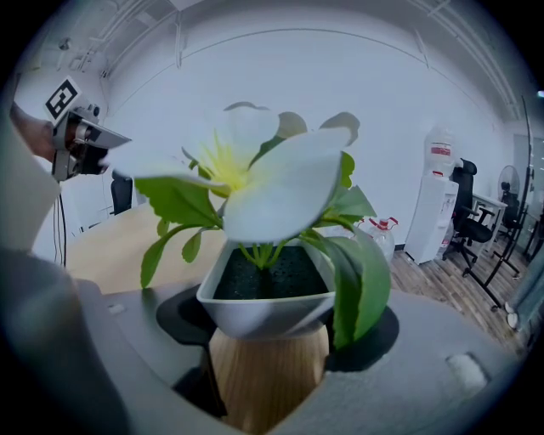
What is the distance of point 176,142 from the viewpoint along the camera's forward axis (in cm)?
93.3

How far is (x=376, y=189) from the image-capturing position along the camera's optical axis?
35.09 inches

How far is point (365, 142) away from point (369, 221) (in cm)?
60.0

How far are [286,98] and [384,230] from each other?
116.4cm

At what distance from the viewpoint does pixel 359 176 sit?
0.88 meters

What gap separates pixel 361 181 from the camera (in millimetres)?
889

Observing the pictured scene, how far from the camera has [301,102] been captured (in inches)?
29.12

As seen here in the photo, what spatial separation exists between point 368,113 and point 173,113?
65.07 inches

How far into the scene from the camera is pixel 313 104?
0.73 metres

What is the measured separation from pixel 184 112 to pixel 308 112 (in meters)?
1.05

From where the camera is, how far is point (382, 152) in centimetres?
77.7

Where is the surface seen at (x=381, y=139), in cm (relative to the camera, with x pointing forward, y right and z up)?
(74.3, 86.0, 59.0)

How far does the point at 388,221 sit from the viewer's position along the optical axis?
2.376 ft

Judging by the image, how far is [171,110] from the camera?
81.7 centimetres

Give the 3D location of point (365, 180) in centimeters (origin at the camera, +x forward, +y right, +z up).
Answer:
(88.1, 74.7, 27.4)

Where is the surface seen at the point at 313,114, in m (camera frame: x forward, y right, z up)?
(0.763, 0.298, 0.722)

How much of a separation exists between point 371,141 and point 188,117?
1523 millimetres

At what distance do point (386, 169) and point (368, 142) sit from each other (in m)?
0.28
